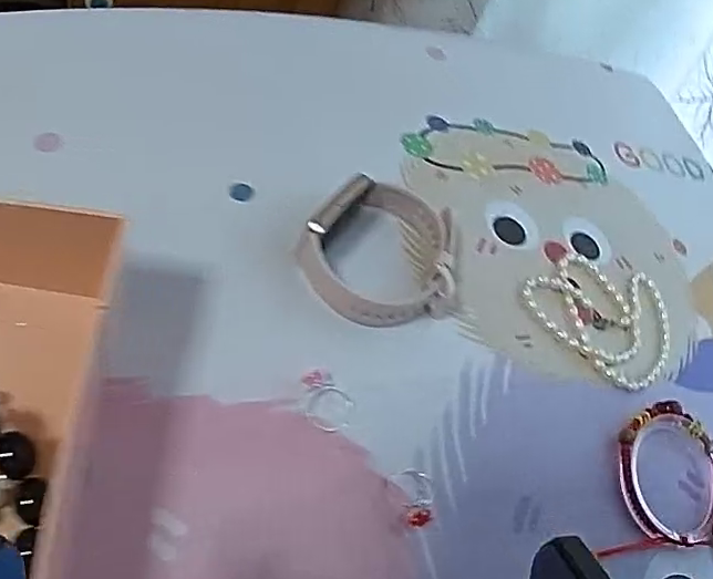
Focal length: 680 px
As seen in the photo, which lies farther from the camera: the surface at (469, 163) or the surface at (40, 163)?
surface at (469, 163)
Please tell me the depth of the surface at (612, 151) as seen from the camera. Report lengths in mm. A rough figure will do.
397
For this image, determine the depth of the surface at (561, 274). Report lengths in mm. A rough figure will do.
312
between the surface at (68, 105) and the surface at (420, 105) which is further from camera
surface at (420, 105)
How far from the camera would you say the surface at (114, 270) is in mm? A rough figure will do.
191
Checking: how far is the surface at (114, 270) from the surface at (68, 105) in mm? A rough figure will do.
143
